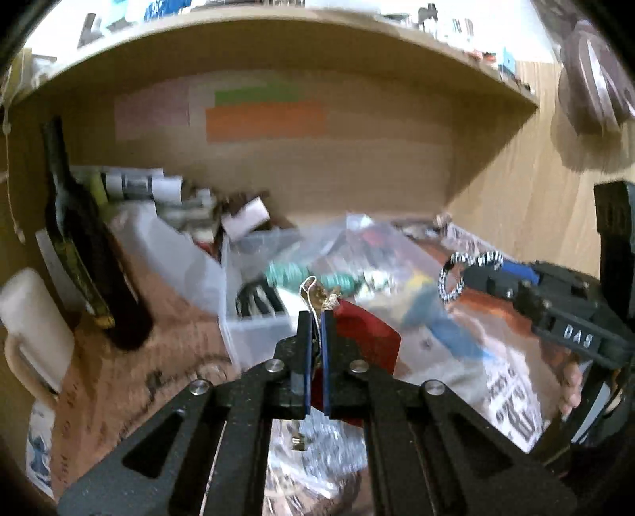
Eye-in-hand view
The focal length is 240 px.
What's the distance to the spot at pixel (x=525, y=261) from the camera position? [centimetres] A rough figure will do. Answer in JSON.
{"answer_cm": 33}
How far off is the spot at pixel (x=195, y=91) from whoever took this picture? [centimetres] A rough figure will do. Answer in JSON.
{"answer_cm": 29}
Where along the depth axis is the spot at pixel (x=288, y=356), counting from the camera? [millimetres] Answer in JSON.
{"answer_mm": 86}
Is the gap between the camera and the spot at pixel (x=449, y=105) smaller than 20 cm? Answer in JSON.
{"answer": false}
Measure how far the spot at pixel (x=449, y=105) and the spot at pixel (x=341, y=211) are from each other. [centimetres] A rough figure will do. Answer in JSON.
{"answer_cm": 36}
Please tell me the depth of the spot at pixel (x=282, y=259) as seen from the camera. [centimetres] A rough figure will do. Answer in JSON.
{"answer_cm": 38}
